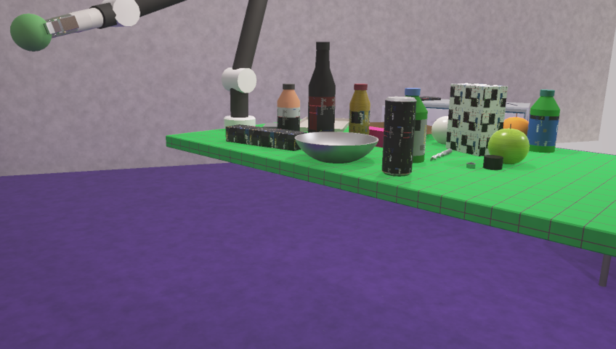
Find the distance between the bottle at x=288, y=109 and the camera. [cm] Round it. Return JSON. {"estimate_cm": 118}
When you look at this photo, can you tell me which of the two, the surface at x=347, y=141 or the bowl at x=336, y=151, is positioned farther away from the camera that took it? Return JSON. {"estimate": "surface at x=347, y=141"}
Given the can at x=399, y=136 and the surface at x=532, y=206, return the one farther from the camera. Return JSON. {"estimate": "can at x=399, y=136"}
Please report the distance between the lens and the surface at x=111, y=25. [cm] Round it. Return JSON. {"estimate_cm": 111}
Please compare the surface at x=497, y=278 and the surface at x=394, y=161 and say which is nearer to the camera. Return JSON. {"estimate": "surface at x=394, y=161"}
What's the distance from my viewpoint to the surface at x=181, y=144, in cm? Round it. Return JSON. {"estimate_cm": 121}
Distance of the surface at x=489, y=131 from the lens, in cm? Round it. Return JSON. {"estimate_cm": 104}
Distance, the surface at x=181, y=144 to the surface at x=489, y=131, in cm? Round it. Return JSON. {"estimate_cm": 71}
